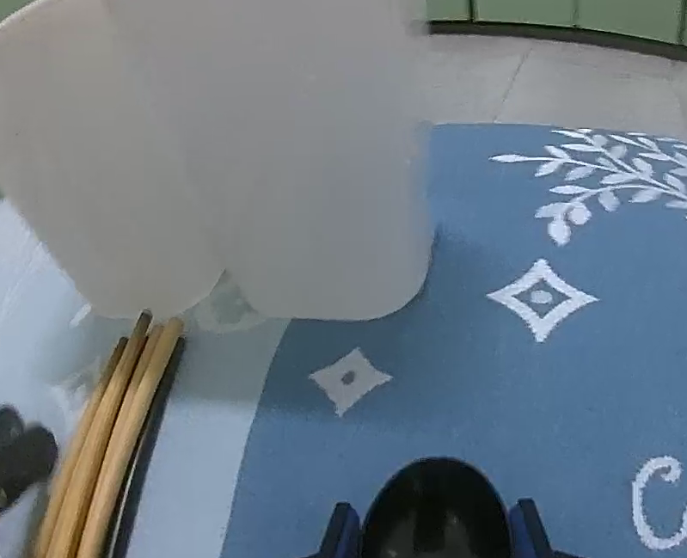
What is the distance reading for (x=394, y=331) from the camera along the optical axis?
0.526 feet

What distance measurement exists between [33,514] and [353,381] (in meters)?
0.12

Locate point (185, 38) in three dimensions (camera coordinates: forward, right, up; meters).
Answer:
(0.105, -0.036, 0.054)

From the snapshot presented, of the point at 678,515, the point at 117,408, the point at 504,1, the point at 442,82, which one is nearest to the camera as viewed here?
the point at 678,515

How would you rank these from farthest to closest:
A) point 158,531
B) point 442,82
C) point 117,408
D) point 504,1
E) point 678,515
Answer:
point 504,1, point 442,82, point 117,408, point 158,531, point 678,515

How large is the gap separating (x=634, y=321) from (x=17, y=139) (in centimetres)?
19.6

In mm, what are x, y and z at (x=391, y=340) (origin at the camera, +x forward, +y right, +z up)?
(158, 15, -18)

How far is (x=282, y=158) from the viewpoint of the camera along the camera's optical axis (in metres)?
0.13

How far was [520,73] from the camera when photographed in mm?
1449

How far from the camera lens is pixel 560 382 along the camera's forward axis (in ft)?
0.44

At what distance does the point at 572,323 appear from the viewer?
0.482ft

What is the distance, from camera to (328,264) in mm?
153

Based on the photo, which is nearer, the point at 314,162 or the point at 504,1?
the point at 314,162

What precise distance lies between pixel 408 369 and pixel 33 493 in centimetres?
13.7

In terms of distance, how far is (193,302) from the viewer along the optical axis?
190 mm

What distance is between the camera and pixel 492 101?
1337 millimetres

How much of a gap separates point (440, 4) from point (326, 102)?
6.314ft

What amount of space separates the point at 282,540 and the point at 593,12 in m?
1.90

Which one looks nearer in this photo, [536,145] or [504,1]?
[536,145]

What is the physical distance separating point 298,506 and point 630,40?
75.04 inches

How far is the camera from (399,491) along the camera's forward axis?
110mm

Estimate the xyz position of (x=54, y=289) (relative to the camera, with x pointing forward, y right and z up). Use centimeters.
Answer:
(23.0, -14.1, 0.2)

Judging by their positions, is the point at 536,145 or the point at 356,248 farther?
the point at 536,145
